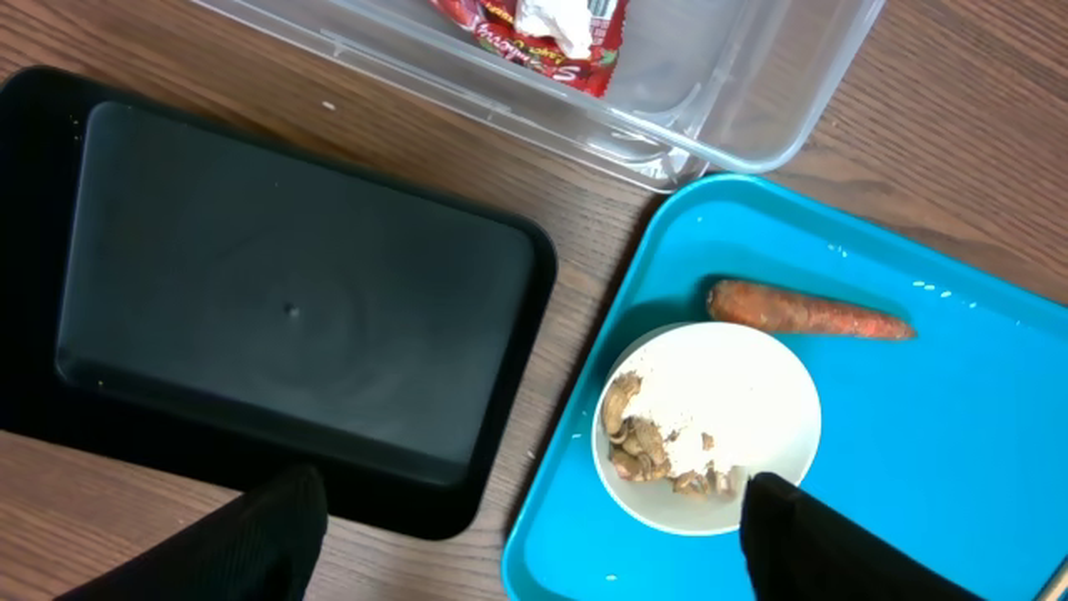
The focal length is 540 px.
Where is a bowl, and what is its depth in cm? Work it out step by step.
Pixel: (710, 424)
Edges: (593, 429), (820, 429)
Apparent size = 820 - 593 = 227 px
Actual size ≈ 11.8 cm
Depth = focal length · actual size / apparent size = 540 · 11.8 / 227 = 28.1 cm
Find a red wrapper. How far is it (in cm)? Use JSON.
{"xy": [591, 69], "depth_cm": 25.4}
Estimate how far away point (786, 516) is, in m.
0.08
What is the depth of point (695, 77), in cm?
28.7
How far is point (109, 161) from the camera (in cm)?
28.9
